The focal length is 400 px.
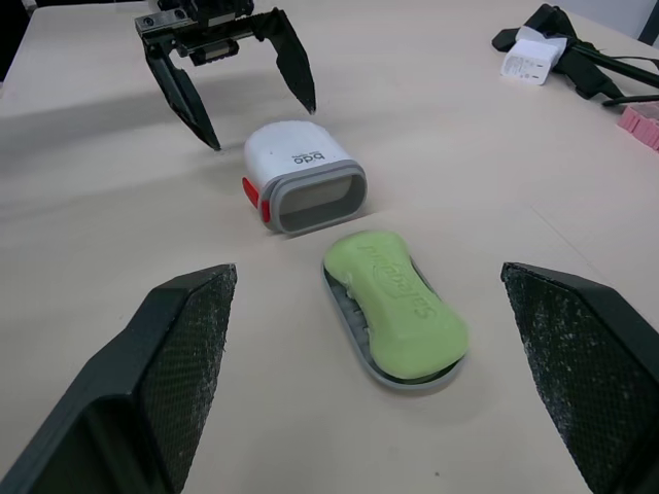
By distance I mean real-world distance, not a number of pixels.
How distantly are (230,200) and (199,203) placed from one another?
19 millimetres

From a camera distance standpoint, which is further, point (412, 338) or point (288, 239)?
point (288, 239)

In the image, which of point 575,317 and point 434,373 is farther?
point 434,373

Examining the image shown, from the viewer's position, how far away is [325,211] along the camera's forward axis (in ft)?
0.820

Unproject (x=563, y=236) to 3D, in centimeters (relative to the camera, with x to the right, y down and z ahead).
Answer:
(14.1, -0.7, 24.3)

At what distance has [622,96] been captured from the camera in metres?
0.369

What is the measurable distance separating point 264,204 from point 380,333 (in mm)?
103

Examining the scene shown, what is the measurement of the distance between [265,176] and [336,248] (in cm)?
6.0

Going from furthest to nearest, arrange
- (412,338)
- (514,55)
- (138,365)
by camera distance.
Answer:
(514,55) → (412,338) → (138,365)

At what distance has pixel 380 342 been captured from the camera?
0.174 meters

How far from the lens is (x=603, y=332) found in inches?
2.55

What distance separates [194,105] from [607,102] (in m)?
0.376

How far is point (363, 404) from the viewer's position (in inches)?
6.37

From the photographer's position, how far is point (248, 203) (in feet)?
0.847

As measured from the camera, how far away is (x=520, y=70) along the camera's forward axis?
41.0cm

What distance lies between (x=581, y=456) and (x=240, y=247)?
19.0 centimetres

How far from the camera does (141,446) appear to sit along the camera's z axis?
0.059 meters

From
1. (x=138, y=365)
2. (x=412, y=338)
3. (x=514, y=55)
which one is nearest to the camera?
(x=138, y=365)

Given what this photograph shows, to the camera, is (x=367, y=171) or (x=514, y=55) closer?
(x=367, y=171)

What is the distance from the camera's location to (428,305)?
0.610 feet

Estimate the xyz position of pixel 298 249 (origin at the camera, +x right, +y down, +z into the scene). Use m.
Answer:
(-0.020, 0.001, 0.232)

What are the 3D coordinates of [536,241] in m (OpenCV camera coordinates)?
(0.121, -0.004, 0.236)

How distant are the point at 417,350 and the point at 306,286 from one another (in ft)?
0.230
